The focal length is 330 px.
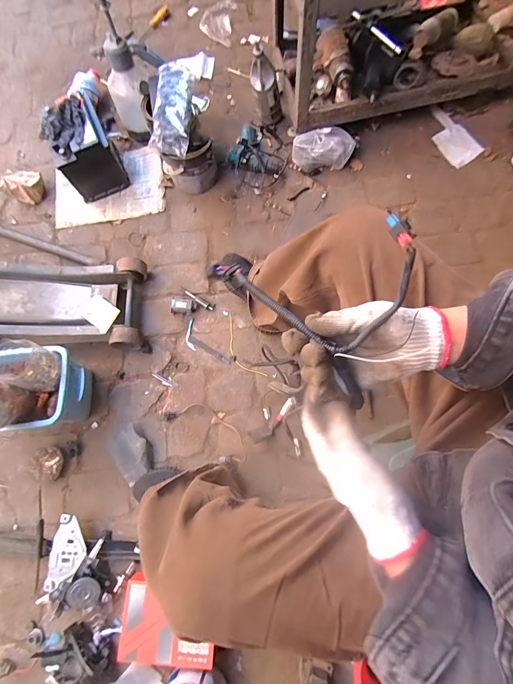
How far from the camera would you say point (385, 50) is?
0.979 m

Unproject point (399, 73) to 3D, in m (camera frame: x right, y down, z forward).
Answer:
(0.432, -0.815, 1.006)

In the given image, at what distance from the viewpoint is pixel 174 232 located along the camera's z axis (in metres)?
1.052

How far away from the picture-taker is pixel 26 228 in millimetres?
1062

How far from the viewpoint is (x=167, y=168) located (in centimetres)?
103.3

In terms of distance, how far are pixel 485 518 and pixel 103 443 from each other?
917mm

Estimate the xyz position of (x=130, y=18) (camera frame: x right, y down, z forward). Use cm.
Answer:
(-46.8, -120.2, 123.0)

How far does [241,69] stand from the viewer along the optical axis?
3.809 feet

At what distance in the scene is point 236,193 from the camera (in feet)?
3.557

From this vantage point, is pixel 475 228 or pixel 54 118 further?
pixel 475 228

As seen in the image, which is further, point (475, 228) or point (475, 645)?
point (475, 228)

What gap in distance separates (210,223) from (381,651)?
103.6cm

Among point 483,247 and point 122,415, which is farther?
point 483,247

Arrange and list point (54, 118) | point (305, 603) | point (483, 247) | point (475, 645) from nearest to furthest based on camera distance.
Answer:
point (475, 645)
point (305, 603)
point (54, 118)
point (483, 247)

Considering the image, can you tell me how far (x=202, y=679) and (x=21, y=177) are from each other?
141.7 centimetres

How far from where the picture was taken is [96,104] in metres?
1.134

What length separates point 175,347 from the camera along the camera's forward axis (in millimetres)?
963

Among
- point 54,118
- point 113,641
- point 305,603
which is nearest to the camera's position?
point 305,603

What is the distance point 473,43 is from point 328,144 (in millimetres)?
570

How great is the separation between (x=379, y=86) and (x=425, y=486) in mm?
1135

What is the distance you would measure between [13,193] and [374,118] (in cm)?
116.3

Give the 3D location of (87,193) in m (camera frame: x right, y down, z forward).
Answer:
(-0.526, -0.463, 1.032)

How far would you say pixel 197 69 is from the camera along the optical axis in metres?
1.164
